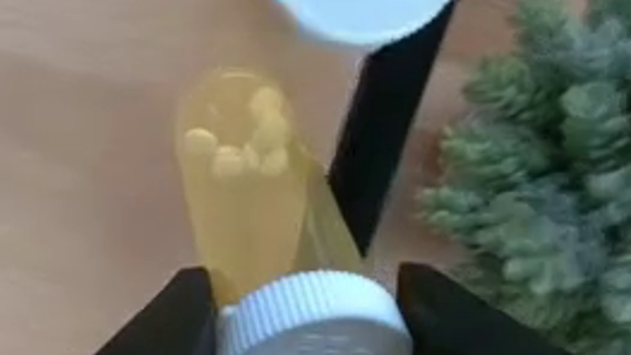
Of point (589, 118) and the yellow medicine bottle at pixel (245, 202), the camera is closer to the yellow medicine bottle at pixel (245, 202).
In this image, the depth of point (243, 265) is roughly four inches.
The actual distance between point (442, 303) and point (231, 44) is close to three inches.
In the comparison between point (423, 51) and point (442, 303), the closer to the camera is point (442, 303).
The estimated depth of point (536, 8) from the camera is ten inches.
